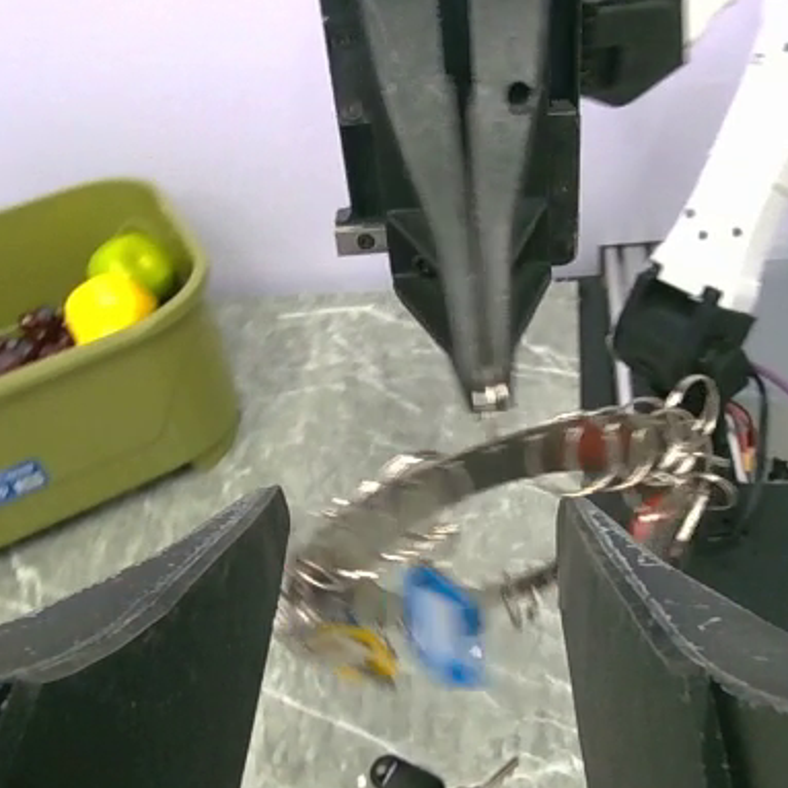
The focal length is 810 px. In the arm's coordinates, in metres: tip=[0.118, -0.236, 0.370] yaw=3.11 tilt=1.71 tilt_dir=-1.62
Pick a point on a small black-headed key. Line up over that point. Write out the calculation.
Small black-headed key: pixel (408, 782)
Where the gripper would land: below the picture
Error right in the picture ≈ -0.069 m
Error up in the picture ≈ 0.105 m
Picture right, in the arm's axes = (cos(yaw), sin(yaw)) = (cos(3.11), sin(3.11)) = (-1.000, 0.032)
Picture up, in the arm's axes = (-sin(yaw), cos(yaw)) = (-0.032, -1.000)
Move = error right * picture right + error up * picture up = -0.069 * (-1.000, 0.032) + 0.105 * (-0.032, -1.000) = (0.066, -0.107) m
Goal = tip + move = (0.118, -0.236) + (0.066, -0.107) = (0.184, -0.343) m
Length of the move = sqrt(0.066^2 + (-0.107)^2) = 0.126 m
Lined up before moving (within 0.02 m)? 0.126 >= 0.02, so no
